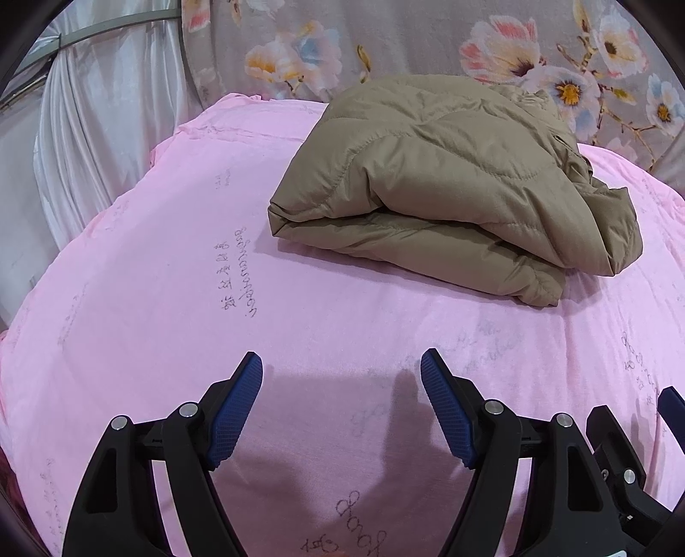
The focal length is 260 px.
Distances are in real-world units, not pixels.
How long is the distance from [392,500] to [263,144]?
0.481 meters

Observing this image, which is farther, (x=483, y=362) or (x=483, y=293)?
(x=483, y=293)

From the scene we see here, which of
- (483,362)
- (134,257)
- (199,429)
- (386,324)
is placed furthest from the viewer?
(134,257)

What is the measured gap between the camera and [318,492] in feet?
0.297

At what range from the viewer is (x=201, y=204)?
0.940ft

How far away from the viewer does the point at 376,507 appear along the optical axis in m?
0.084

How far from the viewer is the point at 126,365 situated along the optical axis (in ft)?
0.455

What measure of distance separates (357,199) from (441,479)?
15.3cm

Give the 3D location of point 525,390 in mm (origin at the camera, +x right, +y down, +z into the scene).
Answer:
(99, 55, 111)

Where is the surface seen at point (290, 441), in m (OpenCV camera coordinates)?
(-0.025, 0.072, 0.108)

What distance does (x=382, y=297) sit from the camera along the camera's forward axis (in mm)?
165

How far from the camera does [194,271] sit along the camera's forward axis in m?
0.197

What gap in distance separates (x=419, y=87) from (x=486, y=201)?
159mm

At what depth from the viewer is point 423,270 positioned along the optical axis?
6.39 inches

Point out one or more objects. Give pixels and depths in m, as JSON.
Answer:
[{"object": "padded tan jacket", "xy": [445, 172], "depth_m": 0.122}, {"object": "pink sheet", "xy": [150, 300], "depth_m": 0.179}]

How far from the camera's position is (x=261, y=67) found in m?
0.496

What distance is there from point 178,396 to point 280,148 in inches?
15.36

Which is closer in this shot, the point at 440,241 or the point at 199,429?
the point at 199,429
